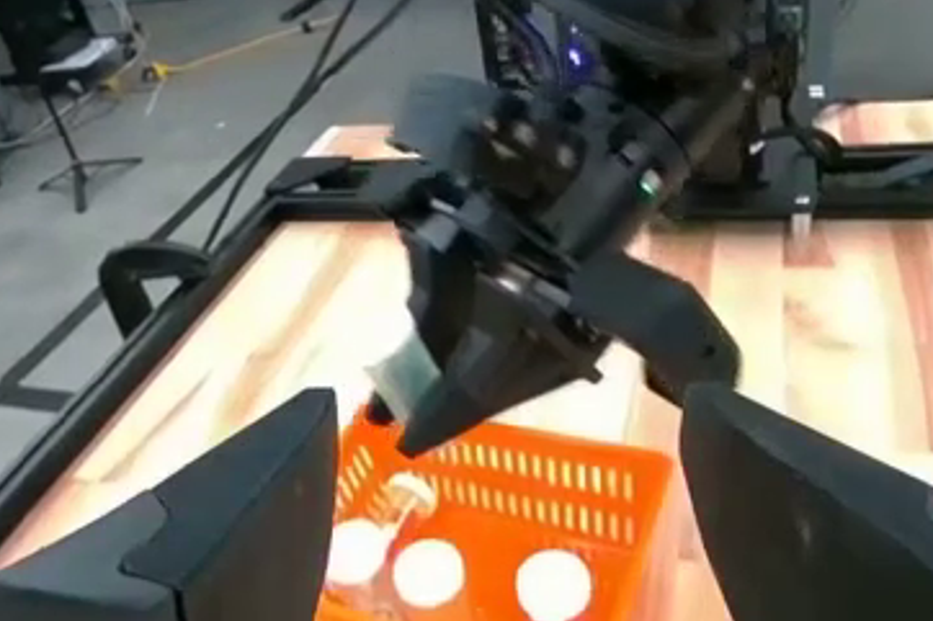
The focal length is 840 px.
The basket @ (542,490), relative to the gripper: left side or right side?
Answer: Right.
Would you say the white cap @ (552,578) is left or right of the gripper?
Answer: Right.
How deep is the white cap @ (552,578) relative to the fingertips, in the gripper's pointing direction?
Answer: 14.9 centimetres.
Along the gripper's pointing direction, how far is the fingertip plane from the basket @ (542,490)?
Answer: 23.2 centimetres.
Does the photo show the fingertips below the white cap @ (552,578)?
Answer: No.
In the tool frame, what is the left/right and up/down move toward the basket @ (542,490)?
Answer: Right by 3.6 centimetres / down by 16.9 centimetres.
